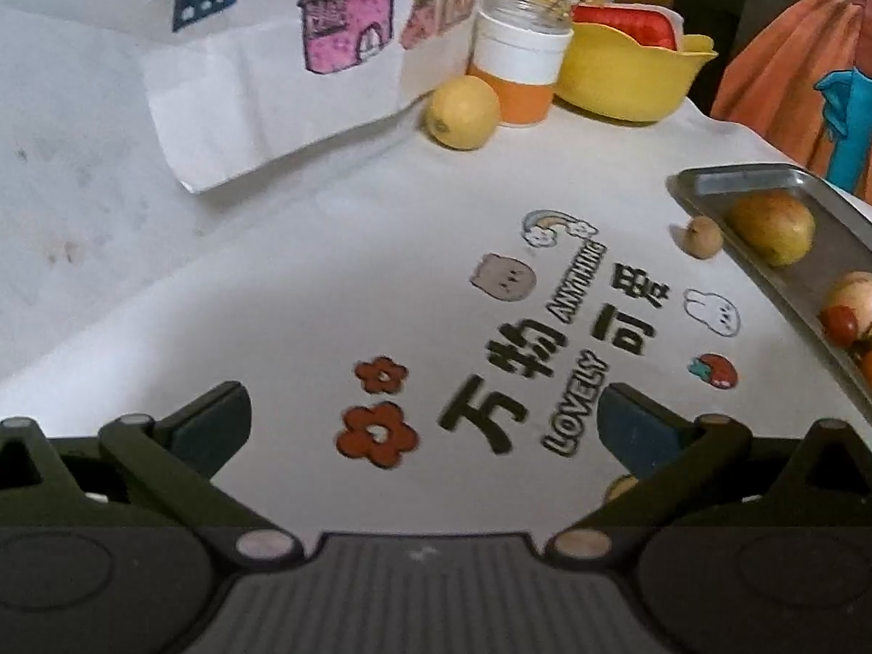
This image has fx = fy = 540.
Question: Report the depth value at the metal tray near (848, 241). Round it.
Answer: The range from the camera to the metal tray near (848, 241) is 0.38 m.

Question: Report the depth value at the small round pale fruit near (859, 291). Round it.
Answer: The range from the camera to the small round pale fruit near (859, 291) is 0.27 m.

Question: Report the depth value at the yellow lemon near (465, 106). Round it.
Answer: The range from the camera to the yellow lemon near (465, 106) is 0.38 m.

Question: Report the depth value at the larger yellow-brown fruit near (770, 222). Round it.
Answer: The range from the camera to the larger yellow-brown fruit near (770, 222) is 0.32 m.

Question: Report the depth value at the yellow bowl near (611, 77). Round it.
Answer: The range from the camera to the yellow bowl near (611, 77) is 0.47 m.

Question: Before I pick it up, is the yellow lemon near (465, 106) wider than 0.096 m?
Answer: no

